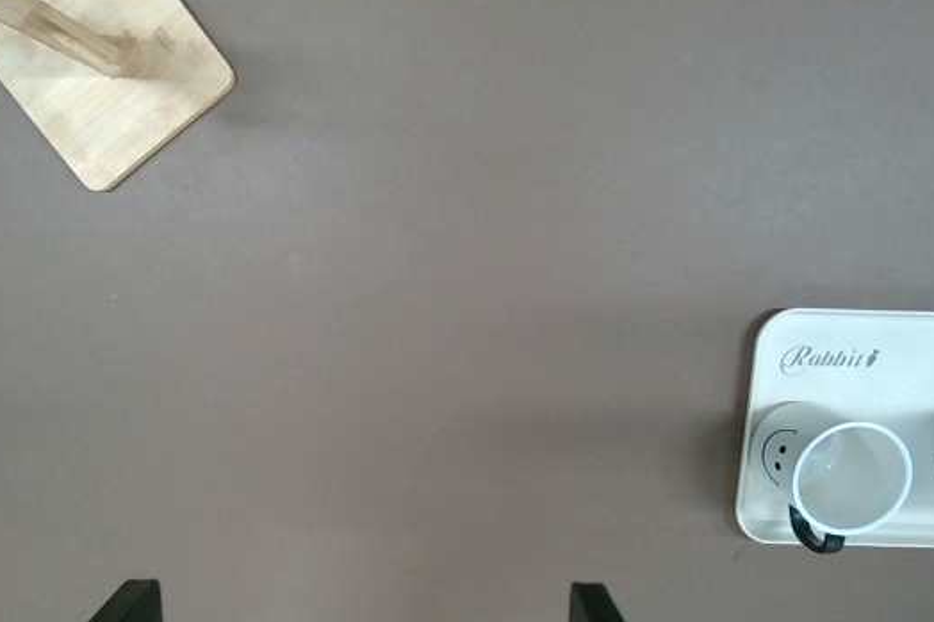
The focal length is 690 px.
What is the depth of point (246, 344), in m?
0.620
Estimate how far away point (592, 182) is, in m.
0.592
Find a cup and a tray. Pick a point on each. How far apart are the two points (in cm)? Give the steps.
Cup: pixel (849, 478), depth: about 60.1 cm
Tray: pixel (831, 360), depth: about 61.8 cm
Offset in the image plane: about 10.3 cm
Depth offset = 61.8 - 60.1 = 1.7 cm
Total distance = sqrt(offset in the image plane^2 + depth offset^2) = sqrt(10.3^2 + 1.7^2) = 10.4 cm
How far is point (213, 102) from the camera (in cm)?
57.5
